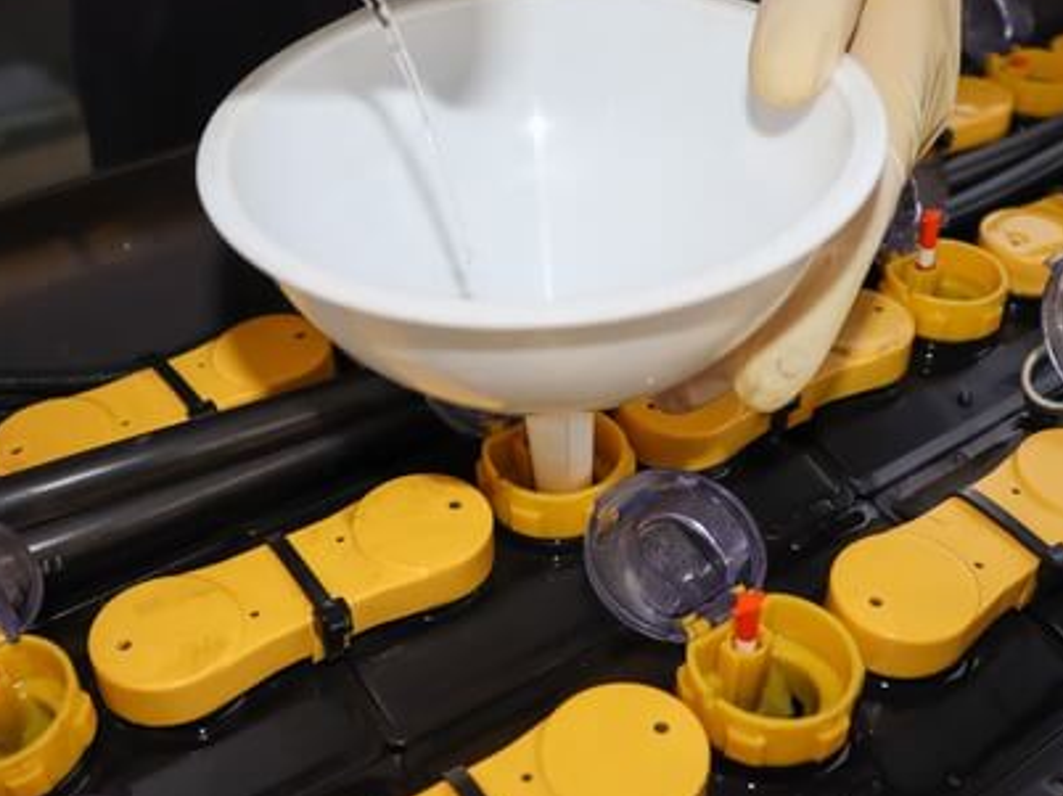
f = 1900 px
The yellow plastic connector located at (268, 604) — real length? Round it.
Answer:
0.10 metres.
Next: the funnel rim or the yellow plastic connector located at (268, 604), which is closer to the camera?
Answer:
The funnel rim.
how far away is the white funnel from the camera in this shot
Round it.
Answer:
0.45 metres.
